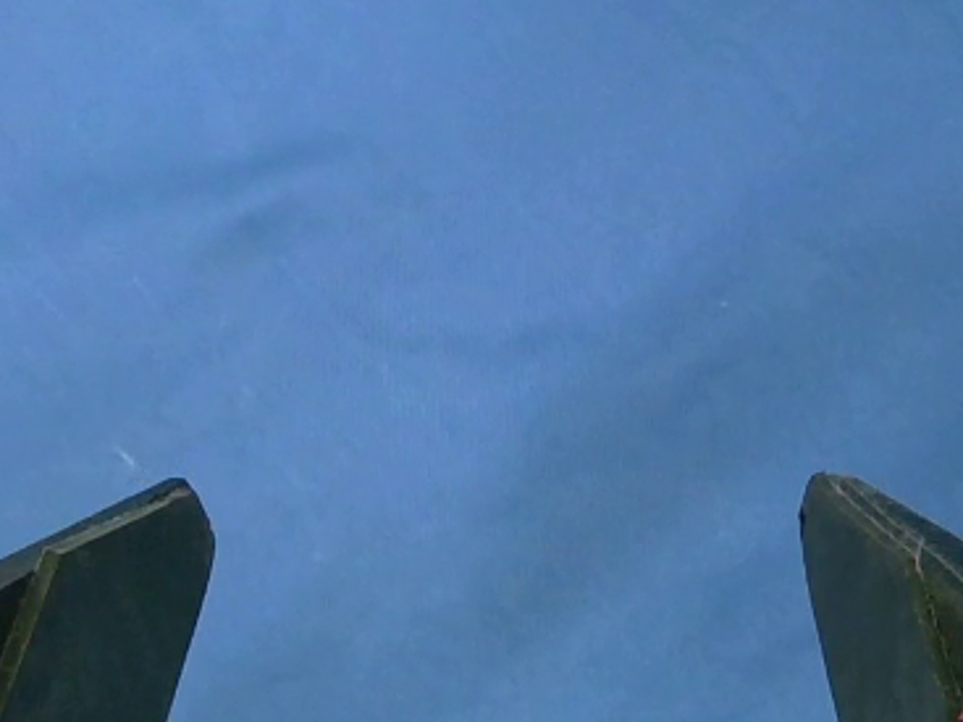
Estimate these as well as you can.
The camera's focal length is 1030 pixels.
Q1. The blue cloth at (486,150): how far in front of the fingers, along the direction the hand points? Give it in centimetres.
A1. 14.2

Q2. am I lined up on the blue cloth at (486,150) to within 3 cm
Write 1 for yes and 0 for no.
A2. 0

